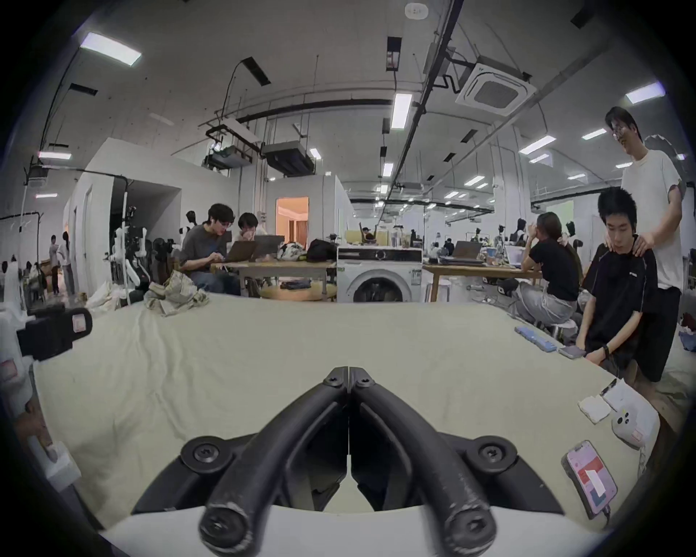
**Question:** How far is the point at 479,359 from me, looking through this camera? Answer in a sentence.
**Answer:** From where the picture was taken, the point at 479,359 is about 0.46 metres away.

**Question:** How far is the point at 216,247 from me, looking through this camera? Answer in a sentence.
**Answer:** From where the picture was taken, the point at 216,247 is about 1.71 metres away.

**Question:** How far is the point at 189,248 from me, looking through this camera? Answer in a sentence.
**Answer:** From where the picture was taken, the point at 189,248 is about 1.44 metres away.

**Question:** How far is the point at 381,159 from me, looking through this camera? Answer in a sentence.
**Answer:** From where the picture was taken, the point at 381,159 is about 6.97 metres away.

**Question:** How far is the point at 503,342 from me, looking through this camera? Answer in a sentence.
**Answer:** From where the picture was taken, the point at 503,342 is about 0.54 metres away.

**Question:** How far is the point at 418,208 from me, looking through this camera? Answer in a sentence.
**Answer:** From where the picture was taken, the point at 418,208 is about 7.29 metres away.

